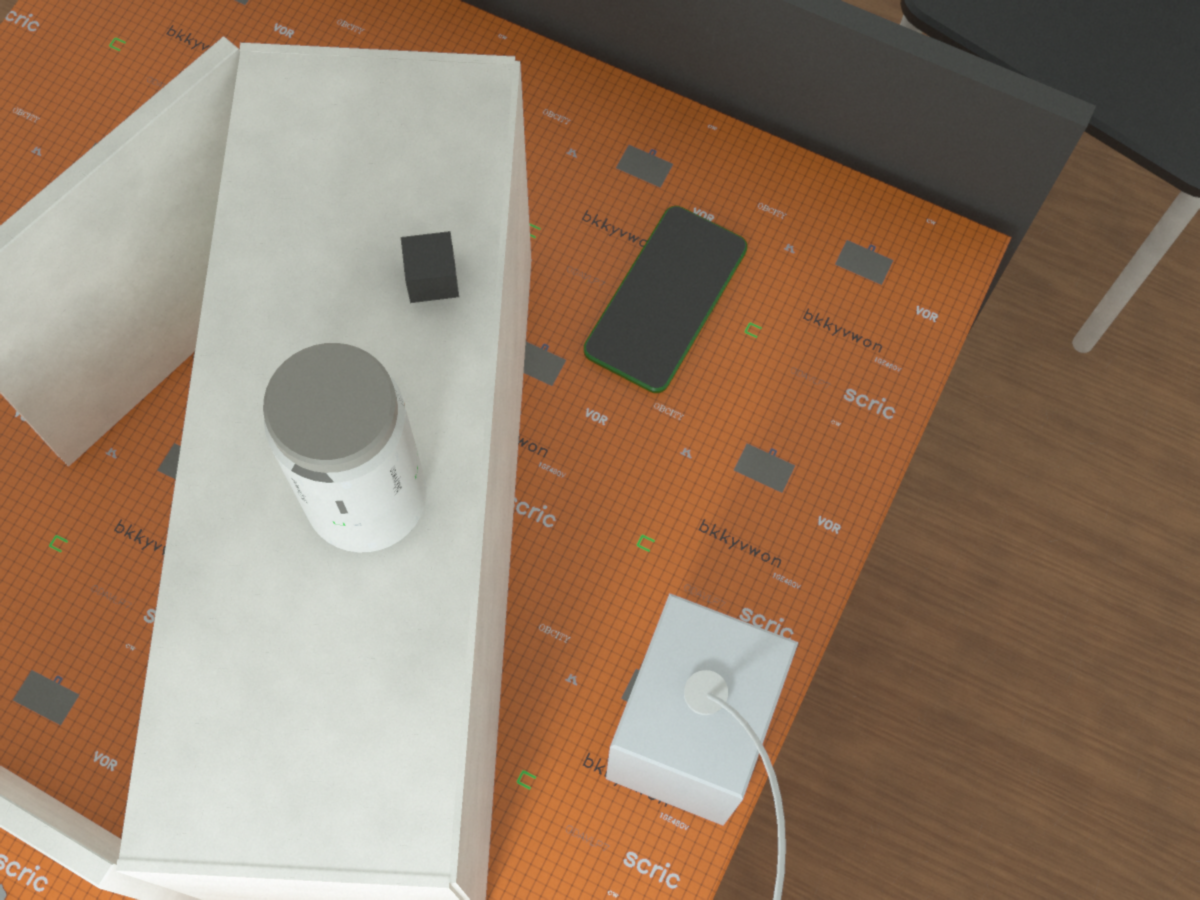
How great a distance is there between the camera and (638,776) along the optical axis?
106.2 centimetres

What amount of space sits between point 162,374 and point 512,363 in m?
0.308

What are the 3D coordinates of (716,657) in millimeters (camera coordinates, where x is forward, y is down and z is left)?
(1016, 135, -76)

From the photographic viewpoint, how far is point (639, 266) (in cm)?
126.2

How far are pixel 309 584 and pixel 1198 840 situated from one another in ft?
4.748

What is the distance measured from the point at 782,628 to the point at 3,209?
714mm

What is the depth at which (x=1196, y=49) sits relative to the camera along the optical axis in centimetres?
179.4

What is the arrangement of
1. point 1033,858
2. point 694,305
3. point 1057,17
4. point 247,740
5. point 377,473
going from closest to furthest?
1. point 377,473
2. point 247,740
3. point 694,305
4. point 1057,17
5. point 1033,858

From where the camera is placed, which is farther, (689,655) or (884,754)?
(884,754)

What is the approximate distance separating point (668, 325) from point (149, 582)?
0.445 metres

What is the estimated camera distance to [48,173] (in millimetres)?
1292

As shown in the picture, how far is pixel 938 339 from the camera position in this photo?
125.3 cm

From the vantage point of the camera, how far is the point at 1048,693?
2.000 meters

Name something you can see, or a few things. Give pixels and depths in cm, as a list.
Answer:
- jar (345, 446): 75.9 cm

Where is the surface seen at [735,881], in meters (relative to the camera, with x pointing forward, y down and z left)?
(1.914, 0.527, -0.166)

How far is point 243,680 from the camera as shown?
86.8 centimetres

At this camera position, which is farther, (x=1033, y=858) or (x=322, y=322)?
(x=1033, y=858)

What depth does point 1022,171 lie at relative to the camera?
48.40 inches
